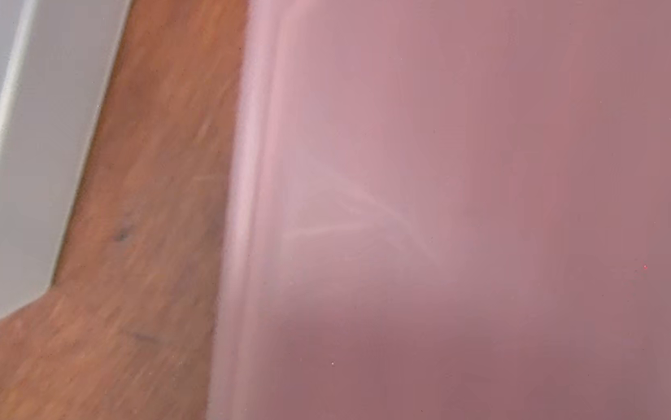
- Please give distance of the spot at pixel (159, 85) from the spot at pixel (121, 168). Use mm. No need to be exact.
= 15
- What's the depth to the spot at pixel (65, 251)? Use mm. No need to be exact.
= 109
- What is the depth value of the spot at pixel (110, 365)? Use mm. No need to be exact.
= 111
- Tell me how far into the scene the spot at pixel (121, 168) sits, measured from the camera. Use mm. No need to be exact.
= 102
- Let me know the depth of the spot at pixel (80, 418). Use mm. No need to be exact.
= 116
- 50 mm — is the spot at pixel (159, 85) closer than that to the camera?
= No.
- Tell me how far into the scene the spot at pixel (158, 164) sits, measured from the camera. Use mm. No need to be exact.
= 100
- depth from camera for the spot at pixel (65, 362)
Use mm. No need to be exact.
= 114
